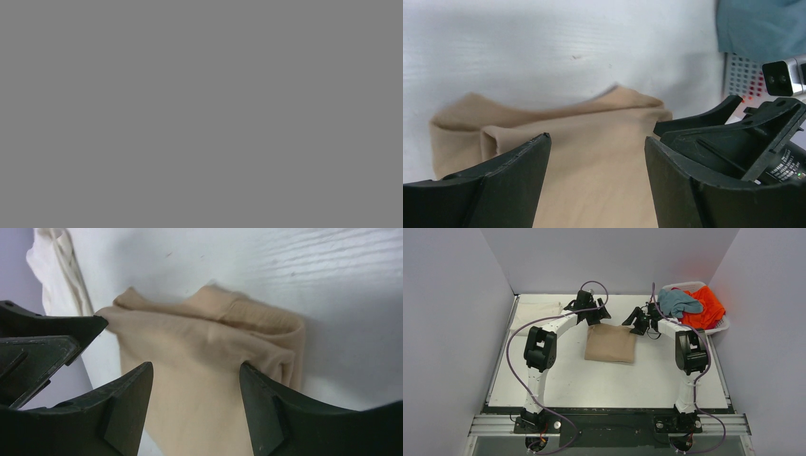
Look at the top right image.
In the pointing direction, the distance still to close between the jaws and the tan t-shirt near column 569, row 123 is 5.1 cm.
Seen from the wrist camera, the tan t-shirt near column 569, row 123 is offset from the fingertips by 3.2 cm left.
